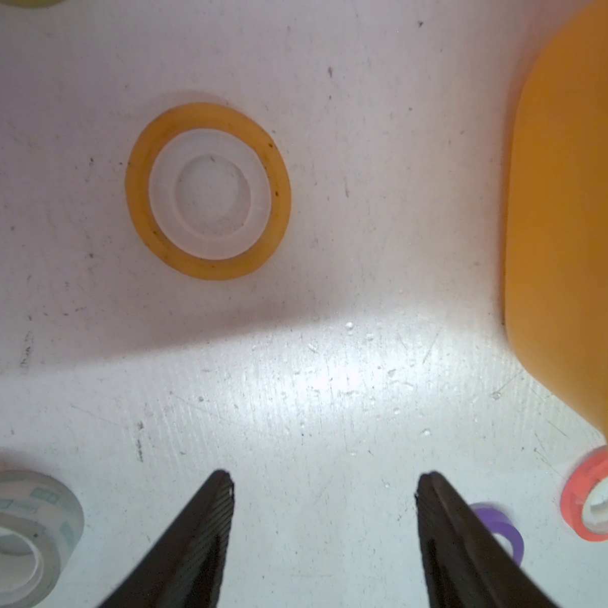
With respect to the purple roll, the fingertips show up on the left side of the frame.
best vertical move in the frame to get away from the purple roll: up
